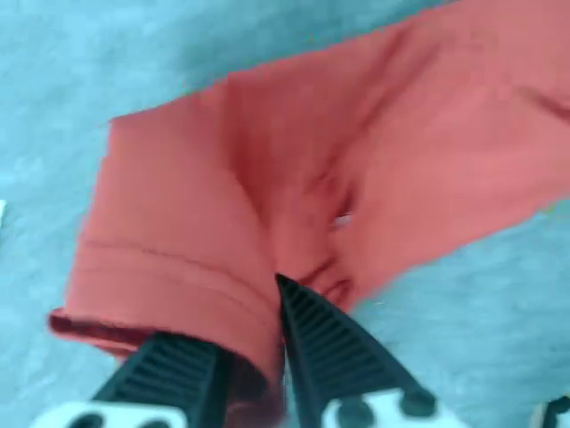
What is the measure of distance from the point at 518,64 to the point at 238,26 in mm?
120

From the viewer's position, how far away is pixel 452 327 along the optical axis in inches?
8.94

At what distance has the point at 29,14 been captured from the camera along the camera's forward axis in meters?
0.169

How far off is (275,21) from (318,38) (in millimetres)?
19

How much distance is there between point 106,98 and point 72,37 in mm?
27

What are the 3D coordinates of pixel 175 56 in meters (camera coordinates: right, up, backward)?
(-0.043, 0.065, -0.173)

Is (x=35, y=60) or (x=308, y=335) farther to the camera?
(x=35, y=60)

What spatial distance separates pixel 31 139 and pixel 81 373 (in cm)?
13.6

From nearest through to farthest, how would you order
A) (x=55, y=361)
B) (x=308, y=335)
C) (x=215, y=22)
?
(x=308, y=335)
(x=215, y=22)
(x=55, y=361)

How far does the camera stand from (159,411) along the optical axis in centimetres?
7.3

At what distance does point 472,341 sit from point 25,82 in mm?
262

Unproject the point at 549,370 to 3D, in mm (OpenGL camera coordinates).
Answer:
(160, -95, -239)

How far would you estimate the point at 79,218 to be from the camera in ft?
0.656

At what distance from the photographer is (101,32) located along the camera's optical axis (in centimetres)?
17.0

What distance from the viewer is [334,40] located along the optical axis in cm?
17.1

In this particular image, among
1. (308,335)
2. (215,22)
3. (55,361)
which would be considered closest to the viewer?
(308,335)

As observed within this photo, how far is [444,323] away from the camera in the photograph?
0.741 feet

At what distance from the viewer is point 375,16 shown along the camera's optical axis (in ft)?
0.555

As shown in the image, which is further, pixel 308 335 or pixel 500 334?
pixel 500 334

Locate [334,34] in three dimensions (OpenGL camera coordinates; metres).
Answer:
(0.024, 0.073, -0.171)

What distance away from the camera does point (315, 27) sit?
170mm

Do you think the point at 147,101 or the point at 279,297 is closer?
the point at 279,297

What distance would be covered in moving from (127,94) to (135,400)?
0.453ft
